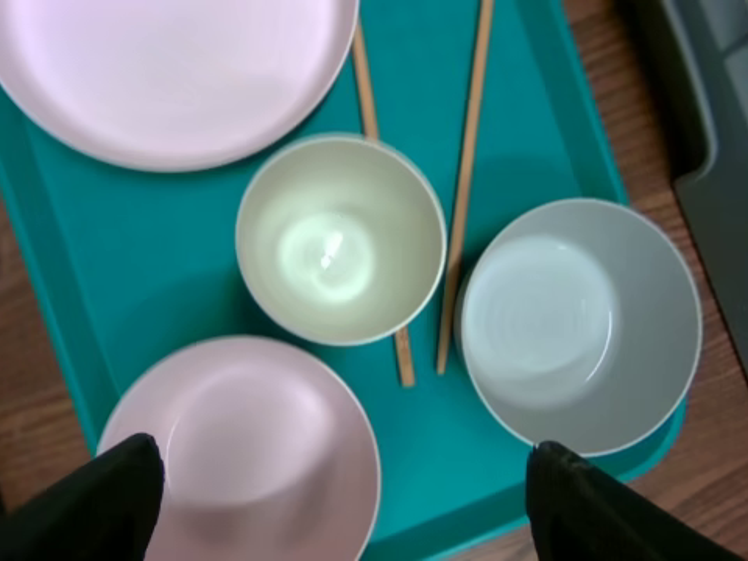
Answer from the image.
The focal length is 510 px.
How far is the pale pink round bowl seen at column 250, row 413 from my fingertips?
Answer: 0.173 meters away.
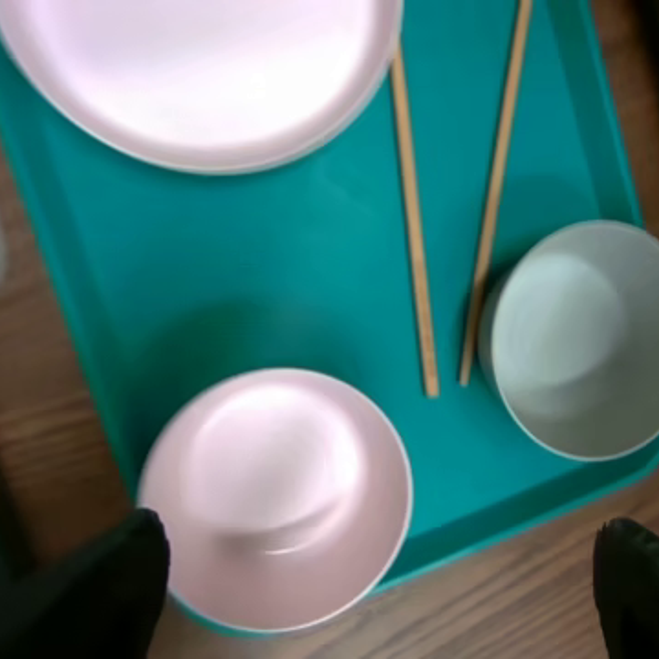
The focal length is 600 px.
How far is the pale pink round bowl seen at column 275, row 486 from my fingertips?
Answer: 0.224 meters away.
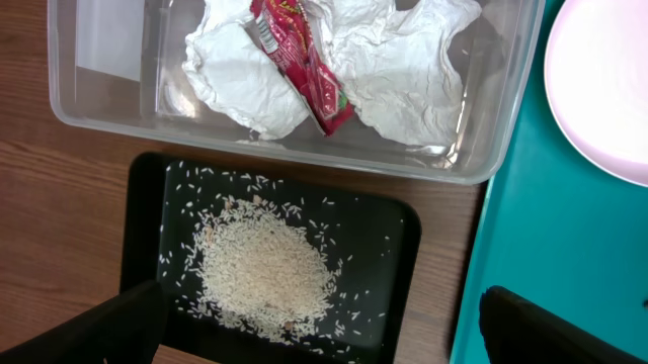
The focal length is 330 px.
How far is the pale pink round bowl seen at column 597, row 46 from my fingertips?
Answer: 0.291 meters away.
